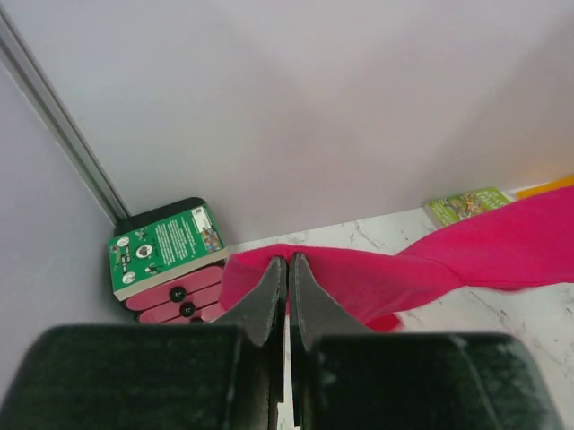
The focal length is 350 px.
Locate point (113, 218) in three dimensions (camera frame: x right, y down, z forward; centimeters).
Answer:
(-36.6, 0.3, 71.7)

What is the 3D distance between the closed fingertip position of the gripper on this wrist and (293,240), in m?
0.735

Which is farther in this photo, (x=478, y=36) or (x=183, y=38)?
(x=478, y=36)

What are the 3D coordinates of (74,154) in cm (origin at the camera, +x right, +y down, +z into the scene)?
(-37.7, -10.8, 60.3)

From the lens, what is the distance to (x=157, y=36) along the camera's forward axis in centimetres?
51.6

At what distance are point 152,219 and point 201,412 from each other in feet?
2.370

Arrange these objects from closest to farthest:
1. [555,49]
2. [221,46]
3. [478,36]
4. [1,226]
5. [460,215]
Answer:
1. [1,226]
2. [221,46]
3. [478,36]
4. [555,49]
5. [460,215]

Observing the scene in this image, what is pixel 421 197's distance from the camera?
2.928 ft

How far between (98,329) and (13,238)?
1.694 ft

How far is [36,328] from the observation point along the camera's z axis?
0.443 metres

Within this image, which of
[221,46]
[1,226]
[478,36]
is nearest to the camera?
[1,226]

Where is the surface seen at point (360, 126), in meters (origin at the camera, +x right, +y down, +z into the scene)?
(0.136, -0.180, 0.703)

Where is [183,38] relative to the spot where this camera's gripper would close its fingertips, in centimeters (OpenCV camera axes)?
(-16.2, -28.8, 37.6)

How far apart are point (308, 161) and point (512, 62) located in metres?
0.432

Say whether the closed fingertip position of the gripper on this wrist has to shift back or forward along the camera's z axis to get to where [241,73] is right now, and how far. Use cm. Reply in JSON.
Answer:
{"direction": "forward", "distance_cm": 43.1}

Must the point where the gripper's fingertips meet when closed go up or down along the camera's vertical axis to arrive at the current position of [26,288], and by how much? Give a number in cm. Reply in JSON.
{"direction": "down", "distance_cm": 7.2}

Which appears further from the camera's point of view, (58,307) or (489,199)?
(489,199)

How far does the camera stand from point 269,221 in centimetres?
85.4

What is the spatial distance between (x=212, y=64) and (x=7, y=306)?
1.424 feet

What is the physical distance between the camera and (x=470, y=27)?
23.46 inches

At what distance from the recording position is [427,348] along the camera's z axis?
0.107 feet

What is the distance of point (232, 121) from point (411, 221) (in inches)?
20.35

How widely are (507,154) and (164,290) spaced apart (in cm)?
82.4

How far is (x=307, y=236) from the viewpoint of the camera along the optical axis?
88.9 centimetres

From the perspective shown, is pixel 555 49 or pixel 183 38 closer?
pixel 183 38

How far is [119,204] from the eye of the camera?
718 millimetres

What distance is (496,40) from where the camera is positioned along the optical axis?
622mm
